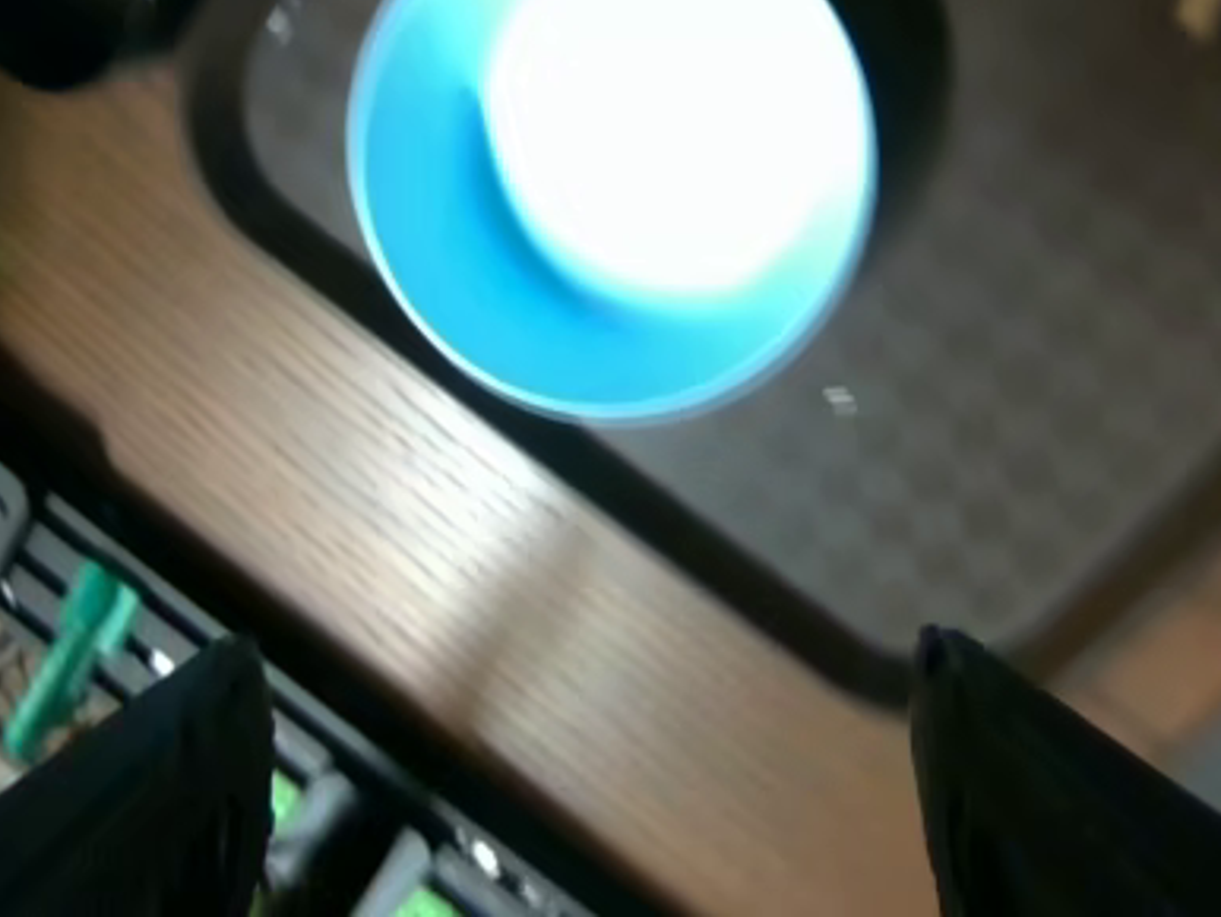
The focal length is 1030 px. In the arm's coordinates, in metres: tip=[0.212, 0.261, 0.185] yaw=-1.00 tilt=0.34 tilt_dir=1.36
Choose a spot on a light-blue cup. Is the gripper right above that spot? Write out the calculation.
Light-blue cup: at (602, 349)
Spot straight below the gripper: (728, 377)
Offset right in the picture ≈ -0.035 m
Offset up in the picture ≈ 0.000 m
Picture right, in the arm's axes = (cos(yaw), sin(yaw)) = (cos(-1.00), sin(-1.00)) = (0.540, -0.841)
Picture up, in the arm's axes = (-sin(yaw), cos(yaw)) = (0.841, 0.540)
Move = offset right · picture right + offset up · picture up = -0.035 · (0.540, -0.841) + 0.000 · (0.841, 0.540) = (-0.019, 0.029) m
Target = tip + move = (0.212, 0.261) + (-0.019, 0.029) = (0.193, 0.290) m
Length of the move = √((-0.019)² + 0.029²) = 0.035 m
Lined up (within 0.02 m)? 0.035 ≥ 0.02, so no
